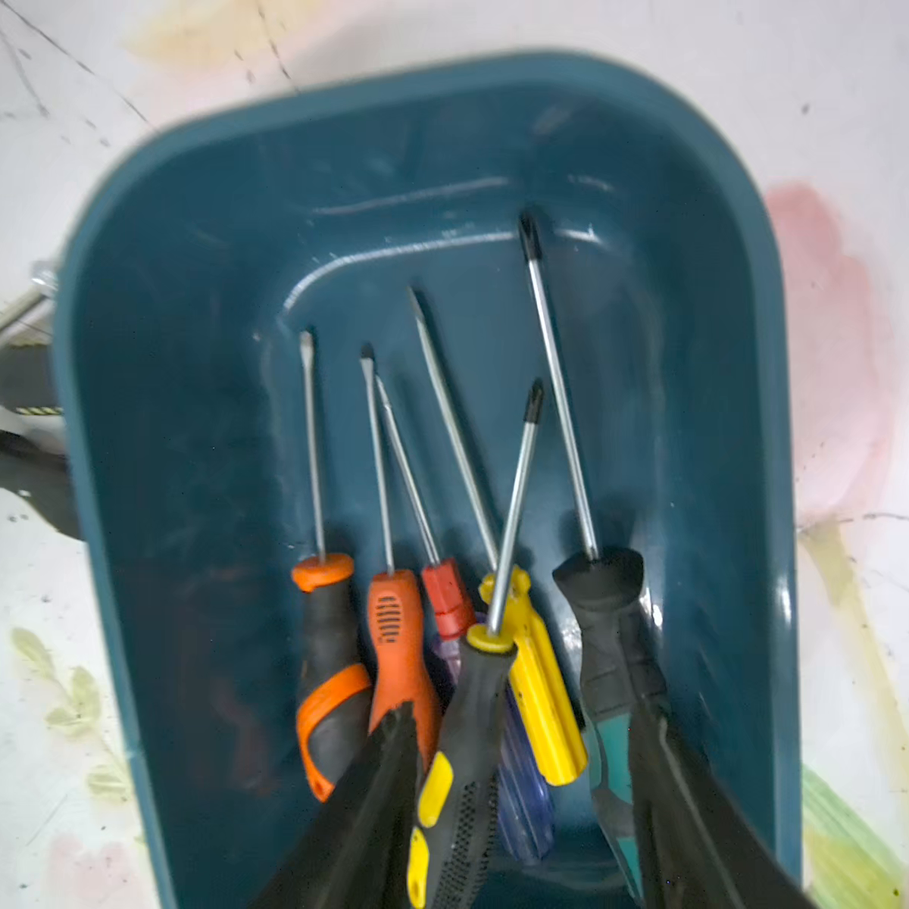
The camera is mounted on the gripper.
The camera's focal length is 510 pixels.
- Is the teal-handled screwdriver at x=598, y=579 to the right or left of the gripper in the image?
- right
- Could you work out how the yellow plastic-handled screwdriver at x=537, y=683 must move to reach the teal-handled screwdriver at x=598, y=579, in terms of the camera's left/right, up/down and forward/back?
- 0.018m right, 0.037m up, 0.017m back
